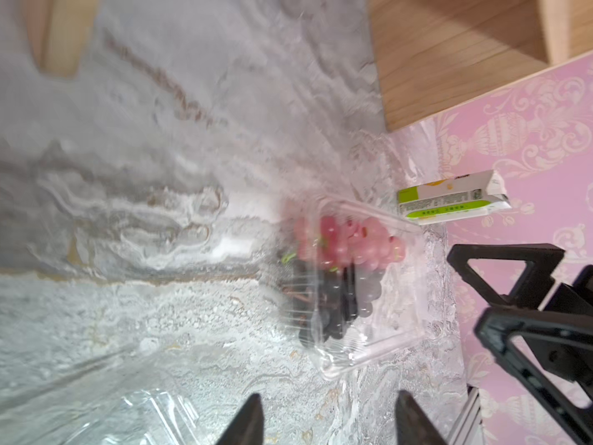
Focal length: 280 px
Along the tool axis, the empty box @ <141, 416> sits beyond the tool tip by 0.044 m.
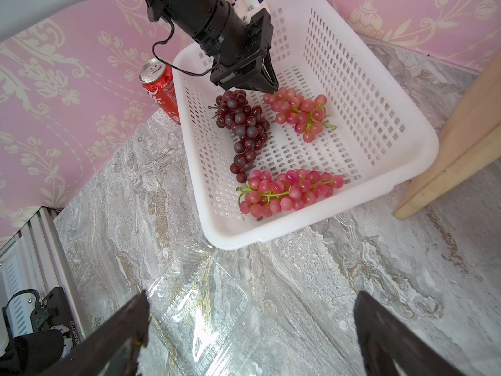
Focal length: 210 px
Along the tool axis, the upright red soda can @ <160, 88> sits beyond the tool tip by 0.337 m.
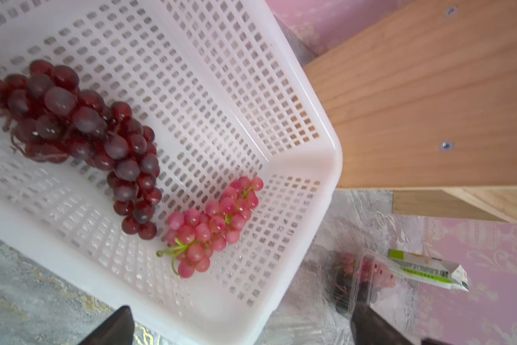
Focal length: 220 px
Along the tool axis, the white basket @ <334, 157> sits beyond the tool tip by 0.207 m.
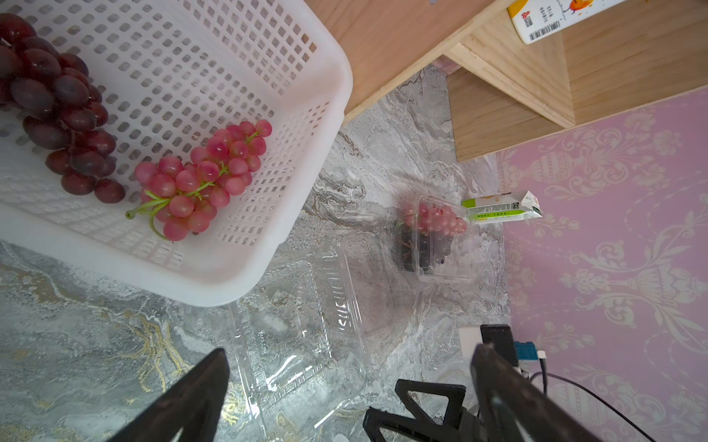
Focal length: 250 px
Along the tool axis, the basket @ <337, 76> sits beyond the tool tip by 0.238 m.
